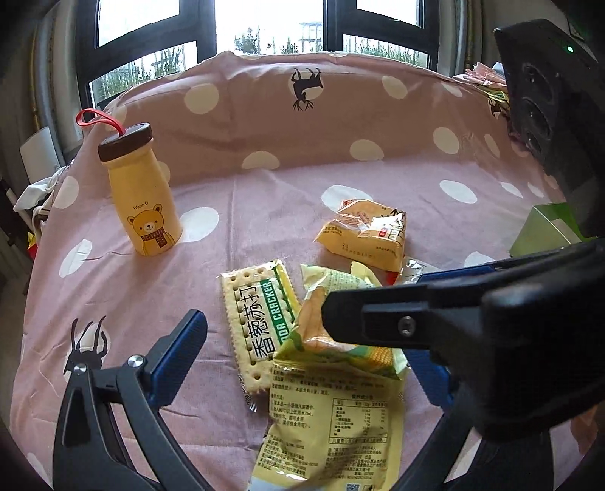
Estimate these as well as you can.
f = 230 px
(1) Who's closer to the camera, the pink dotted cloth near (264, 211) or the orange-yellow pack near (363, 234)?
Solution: orange-yellow pack
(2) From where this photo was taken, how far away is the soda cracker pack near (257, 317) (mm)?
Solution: 152
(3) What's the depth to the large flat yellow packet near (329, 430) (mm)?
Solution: 96
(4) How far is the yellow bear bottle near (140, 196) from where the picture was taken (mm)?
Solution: 182
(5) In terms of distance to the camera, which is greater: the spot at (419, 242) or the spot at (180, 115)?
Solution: spot at (180, 115)
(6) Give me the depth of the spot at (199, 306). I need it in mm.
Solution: 175
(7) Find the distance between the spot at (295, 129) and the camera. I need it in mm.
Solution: 384
